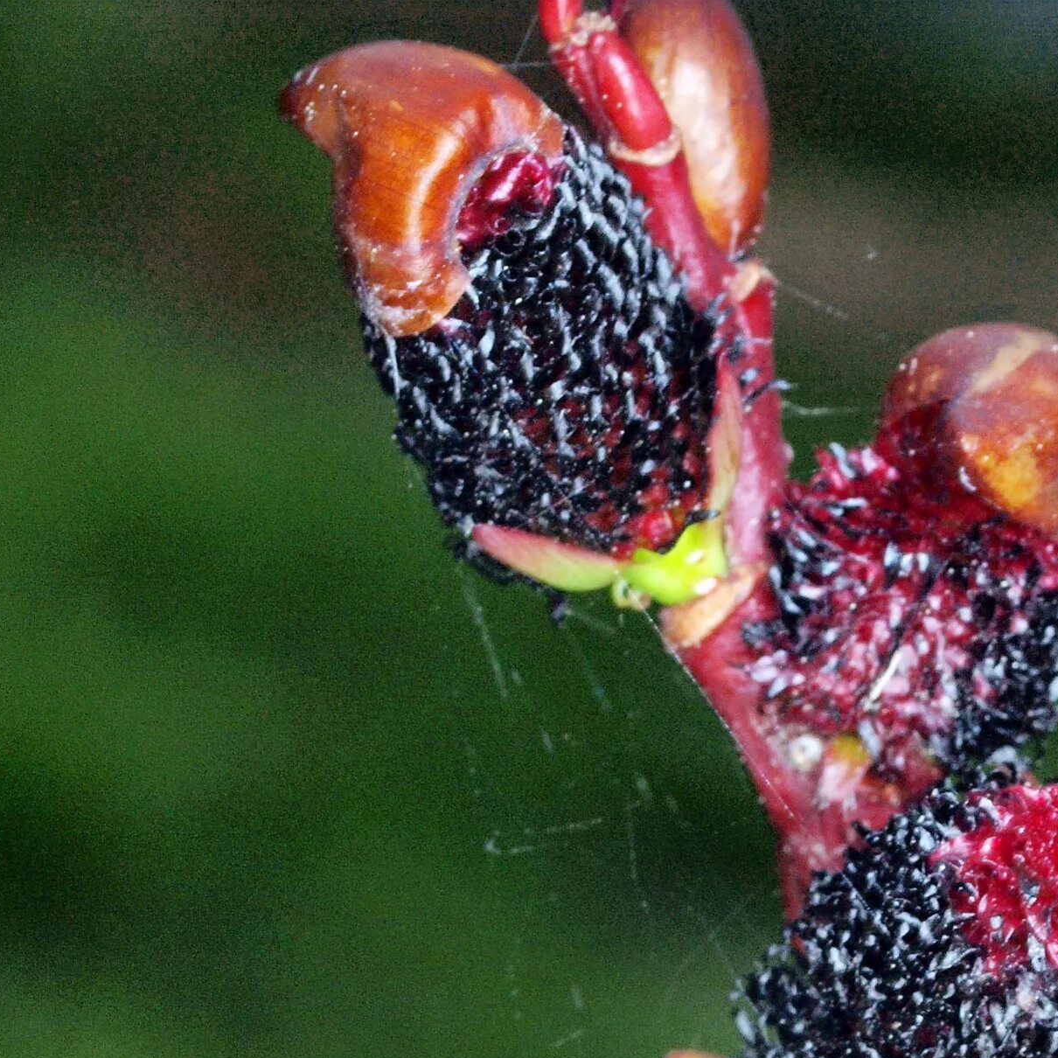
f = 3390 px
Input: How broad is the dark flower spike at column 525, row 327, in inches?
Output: My estimate is 0.4 in.
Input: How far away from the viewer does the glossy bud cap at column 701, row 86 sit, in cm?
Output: The depth is 10.4 cm.
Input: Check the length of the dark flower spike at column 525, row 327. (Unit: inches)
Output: 0.7 in or so.
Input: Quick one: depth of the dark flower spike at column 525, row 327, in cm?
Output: The dark flower spike at column 525, row 327 sits about 9.9 cm away.
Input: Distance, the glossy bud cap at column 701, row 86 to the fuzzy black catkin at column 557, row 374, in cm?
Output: Just about 1.1 cm.
